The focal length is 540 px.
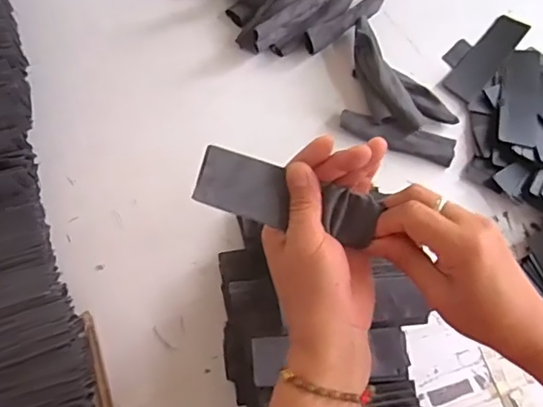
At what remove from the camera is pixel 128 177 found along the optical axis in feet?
2.25

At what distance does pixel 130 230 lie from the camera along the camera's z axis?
0.67m

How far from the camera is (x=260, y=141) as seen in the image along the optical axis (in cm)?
71.1

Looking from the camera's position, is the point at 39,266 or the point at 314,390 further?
the point at 39,266

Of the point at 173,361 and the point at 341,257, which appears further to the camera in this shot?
the point at 173,361

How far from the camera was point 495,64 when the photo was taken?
74.0 centimetres

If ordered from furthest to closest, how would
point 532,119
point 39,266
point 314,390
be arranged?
1. point 532,119
2. point 39,266
3. point 314,390

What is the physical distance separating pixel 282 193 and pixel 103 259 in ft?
1.18

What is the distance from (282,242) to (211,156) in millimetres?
77

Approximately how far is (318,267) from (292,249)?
0.02 meters

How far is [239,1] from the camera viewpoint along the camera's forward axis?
754 mm

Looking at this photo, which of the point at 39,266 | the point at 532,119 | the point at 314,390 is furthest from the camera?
the point at 532,119

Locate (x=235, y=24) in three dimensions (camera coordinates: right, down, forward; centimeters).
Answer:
(-5.1, -25.2, 74.6)

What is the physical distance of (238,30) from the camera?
739 millimetres

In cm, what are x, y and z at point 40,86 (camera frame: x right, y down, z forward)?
(-30.4, -15.5, 70.0)

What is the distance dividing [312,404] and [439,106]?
1.570ft

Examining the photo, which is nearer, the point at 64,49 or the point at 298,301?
the point at 298,301

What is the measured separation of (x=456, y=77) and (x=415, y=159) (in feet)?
0.43

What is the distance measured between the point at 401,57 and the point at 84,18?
443 mm

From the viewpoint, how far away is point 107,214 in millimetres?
676

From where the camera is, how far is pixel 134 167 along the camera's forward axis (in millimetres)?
688

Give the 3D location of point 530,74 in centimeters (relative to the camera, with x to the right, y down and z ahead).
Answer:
(34.4, -17.4, 72.6)

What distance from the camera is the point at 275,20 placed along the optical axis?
2.331 feet
